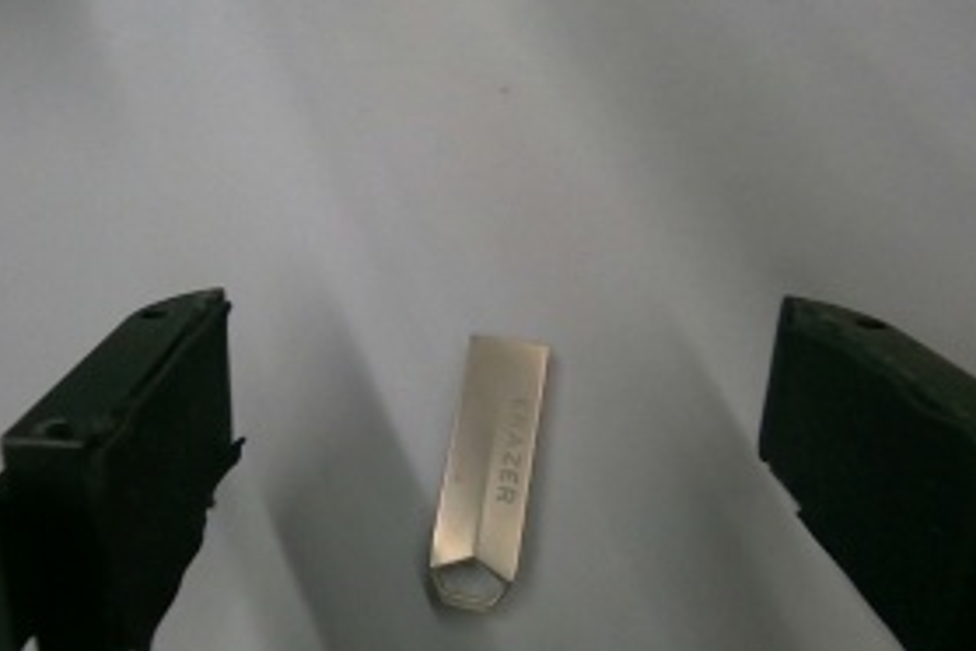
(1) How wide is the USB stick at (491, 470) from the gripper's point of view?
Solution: 0.5 in
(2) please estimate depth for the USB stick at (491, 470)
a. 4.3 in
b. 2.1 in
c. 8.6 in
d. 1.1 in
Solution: a
